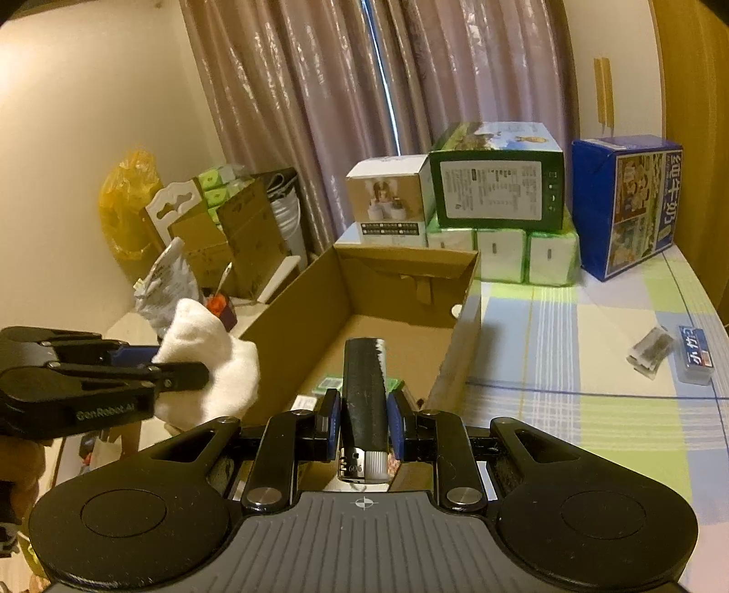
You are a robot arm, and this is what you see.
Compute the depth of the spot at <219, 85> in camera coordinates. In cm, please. 147.0 cm
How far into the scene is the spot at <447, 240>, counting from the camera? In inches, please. 20.9 in
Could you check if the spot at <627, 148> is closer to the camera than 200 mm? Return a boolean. false
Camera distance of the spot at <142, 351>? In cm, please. 20.2 cm
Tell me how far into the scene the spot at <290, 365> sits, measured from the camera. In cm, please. 42.9 cm
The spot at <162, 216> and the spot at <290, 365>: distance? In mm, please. 1218 mm
